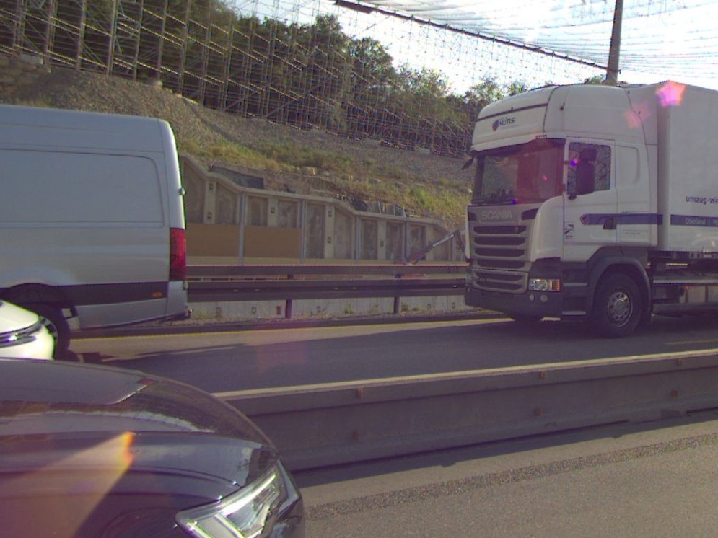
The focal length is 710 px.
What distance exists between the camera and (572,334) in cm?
1005

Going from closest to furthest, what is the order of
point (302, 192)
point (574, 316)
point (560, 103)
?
1. point (560, 103)
2. point (574, 316)
3. point (302, 192)

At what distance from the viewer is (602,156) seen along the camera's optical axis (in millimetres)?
10329

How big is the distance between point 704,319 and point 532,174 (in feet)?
13.1

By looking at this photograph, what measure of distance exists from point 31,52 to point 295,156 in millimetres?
25798

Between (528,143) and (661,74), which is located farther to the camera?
(528,143)

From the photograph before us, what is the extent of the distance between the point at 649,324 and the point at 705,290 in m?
1.26

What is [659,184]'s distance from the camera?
10.9m

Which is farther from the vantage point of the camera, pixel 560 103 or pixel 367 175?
pixel 367 175

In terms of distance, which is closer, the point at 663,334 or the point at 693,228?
the point at 663,334

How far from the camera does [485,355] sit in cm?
847

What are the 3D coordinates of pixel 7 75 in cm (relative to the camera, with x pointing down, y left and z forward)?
(-1611, 2988, 6473)

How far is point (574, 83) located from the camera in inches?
404

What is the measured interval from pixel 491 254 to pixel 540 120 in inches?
85.5

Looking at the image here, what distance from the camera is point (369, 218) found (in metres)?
62.6

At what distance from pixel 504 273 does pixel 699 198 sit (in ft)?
12.1

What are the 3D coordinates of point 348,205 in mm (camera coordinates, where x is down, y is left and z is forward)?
(-5175, 805, 60477)

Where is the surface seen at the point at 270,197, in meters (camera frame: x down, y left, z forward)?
(-5.52, 6.86, 57.93)

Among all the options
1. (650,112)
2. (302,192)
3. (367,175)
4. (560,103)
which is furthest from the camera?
(367,175)

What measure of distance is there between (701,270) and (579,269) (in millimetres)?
2809

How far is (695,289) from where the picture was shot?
11426mm

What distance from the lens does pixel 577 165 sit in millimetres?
9982

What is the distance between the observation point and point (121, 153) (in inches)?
318
